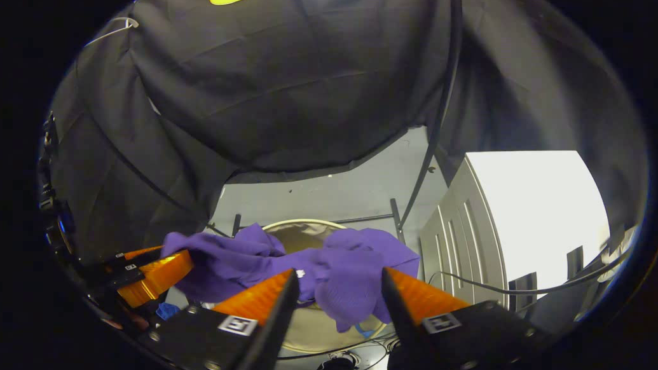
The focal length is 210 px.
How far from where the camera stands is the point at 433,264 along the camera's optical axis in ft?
2.070

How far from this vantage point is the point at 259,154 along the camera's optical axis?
117.9 cm

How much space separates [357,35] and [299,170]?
945 mm

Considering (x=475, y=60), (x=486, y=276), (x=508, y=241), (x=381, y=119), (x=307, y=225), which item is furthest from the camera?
(x=381, y=119)

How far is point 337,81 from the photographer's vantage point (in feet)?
2.847

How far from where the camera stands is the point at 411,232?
0.953 meters

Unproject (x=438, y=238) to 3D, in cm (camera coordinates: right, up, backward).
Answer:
(36.4, -20.7, -58.7)

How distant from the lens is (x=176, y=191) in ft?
2.993

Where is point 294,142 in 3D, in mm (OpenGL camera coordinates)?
(-199, 275, -1138)

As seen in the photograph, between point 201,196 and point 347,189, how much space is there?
3.010 ft

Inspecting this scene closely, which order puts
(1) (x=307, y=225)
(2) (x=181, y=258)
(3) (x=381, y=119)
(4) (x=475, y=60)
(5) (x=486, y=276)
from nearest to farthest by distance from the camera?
(2) (x=181, y=258), (5) (x=486, y=276), (1) (x=307, y=225), (4) (x=475, y=60), (3) (x=381, y=119)

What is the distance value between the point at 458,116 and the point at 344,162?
805 millimetres

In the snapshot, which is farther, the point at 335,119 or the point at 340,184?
the point at 340,184

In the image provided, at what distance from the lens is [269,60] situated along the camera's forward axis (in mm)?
742

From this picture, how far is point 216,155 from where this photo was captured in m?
1.203

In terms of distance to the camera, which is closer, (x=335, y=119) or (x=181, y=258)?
(x=181, y=258)

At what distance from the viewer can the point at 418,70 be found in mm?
874

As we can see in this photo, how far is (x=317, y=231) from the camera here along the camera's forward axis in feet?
1.746

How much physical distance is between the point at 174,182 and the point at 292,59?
3.127 feet

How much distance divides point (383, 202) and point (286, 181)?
60.6cm

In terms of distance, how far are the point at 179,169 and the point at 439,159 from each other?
1623 millimetres

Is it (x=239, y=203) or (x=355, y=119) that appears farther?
(x=239, y=203)

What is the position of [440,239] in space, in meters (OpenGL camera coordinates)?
(0.361, -0.205, -0.574)
